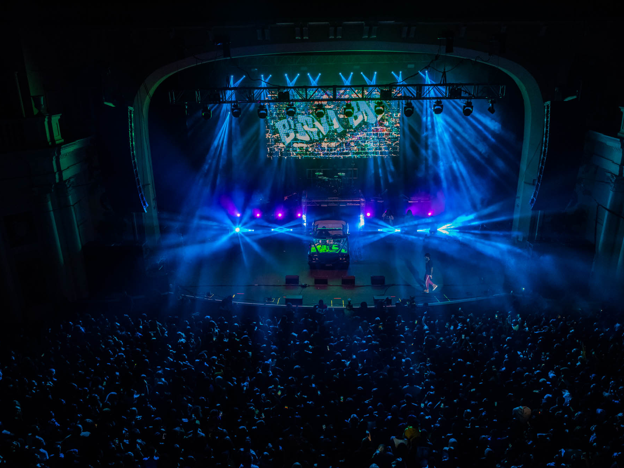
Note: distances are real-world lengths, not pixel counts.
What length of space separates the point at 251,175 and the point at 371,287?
11.6 meters

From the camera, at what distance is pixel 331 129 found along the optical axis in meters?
23.6

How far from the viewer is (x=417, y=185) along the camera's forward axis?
24961 millimetres

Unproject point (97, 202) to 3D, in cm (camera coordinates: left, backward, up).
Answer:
(716, -1513, 104)

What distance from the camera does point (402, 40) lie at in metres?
14.3

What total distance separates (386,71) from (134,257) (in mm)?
14796

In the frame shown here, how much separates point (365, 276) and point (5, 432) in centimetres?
1216

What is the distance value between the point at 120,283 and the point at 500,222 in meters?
15.3

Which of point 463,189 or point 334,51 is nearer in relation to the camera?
point 334,51

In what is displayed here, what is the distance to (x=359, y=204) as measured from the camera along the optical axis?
23748mm

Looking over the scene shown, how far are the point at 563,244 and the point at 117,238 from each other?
13.4m

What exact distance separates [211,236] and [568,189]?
14413 mm

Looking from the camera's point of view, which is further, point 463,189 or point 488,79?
point 463,189

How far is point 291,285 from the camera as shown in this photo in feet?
52.4

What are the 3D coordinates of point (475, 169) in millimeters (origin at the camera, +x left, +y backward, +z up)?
(-7658, -21635, 3046)

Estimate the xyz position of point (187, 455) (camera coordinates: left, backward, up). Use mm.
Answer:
(1709, -6241, -3040)

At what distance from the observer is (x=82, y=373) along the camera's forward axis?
27.3 feet

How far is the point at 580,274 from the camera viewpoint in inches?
526

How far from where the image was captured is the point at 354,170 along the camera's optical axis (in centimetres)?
2544

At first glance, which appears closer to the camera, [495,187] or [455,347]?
[455,347]

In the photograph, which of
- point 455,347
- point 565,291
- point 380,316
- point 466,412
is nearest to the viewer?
point 466,412

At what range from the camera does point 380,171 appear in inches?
998

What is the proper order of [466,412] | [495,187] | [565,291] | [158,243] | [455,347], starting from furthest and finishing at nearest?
[495,187], [158,243], [565,291], [455,347], [466,412]
